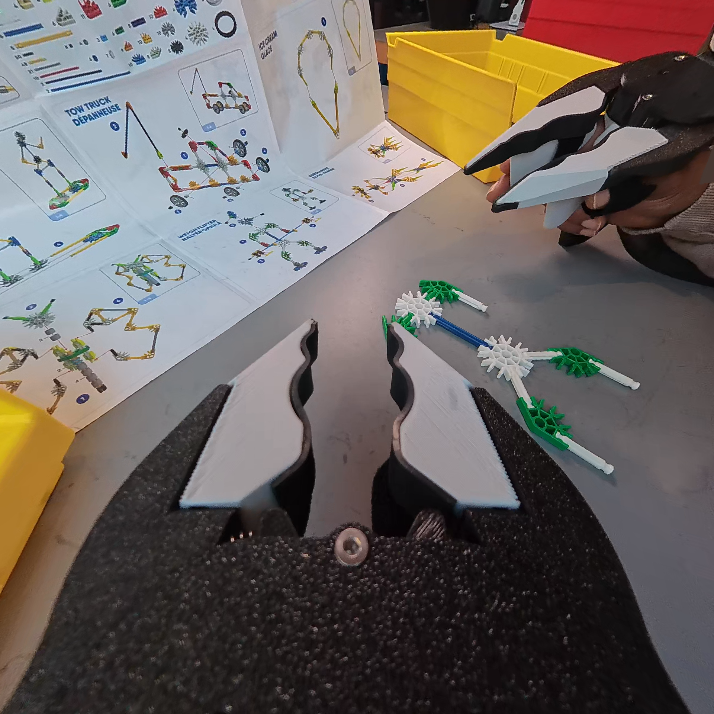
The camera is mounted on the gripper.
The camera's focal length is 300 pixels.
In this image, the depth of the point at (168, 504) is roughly 62 millimetres.
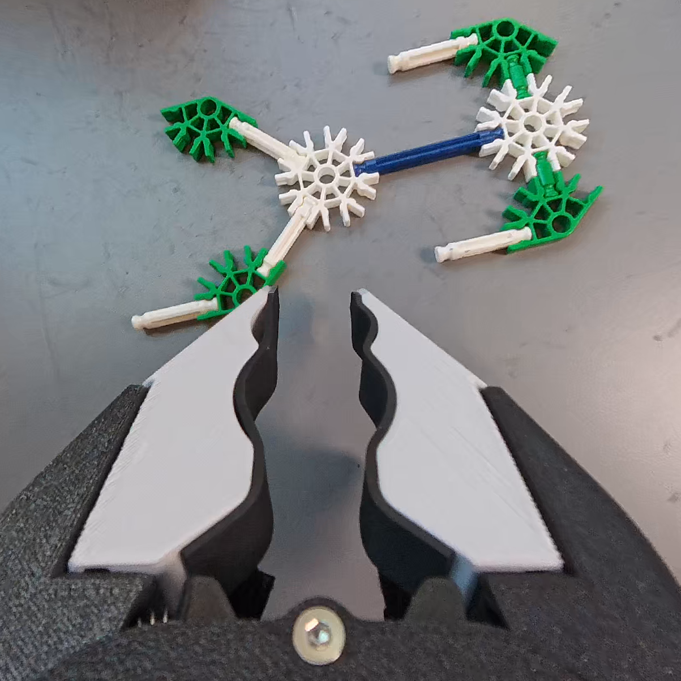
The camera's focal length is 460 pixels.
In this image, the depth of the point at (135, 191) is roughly 177 millimetres.
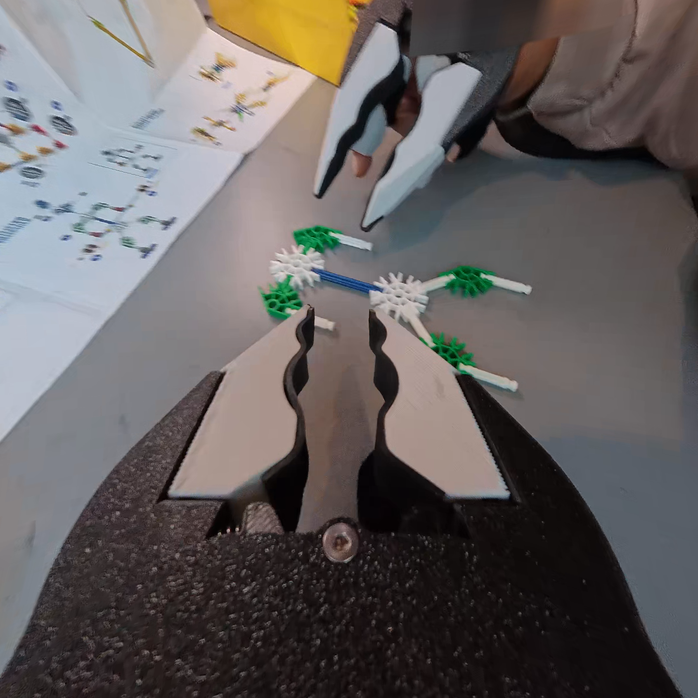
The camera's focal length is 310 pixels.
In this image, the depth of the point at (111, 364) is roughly 192 millimetres.
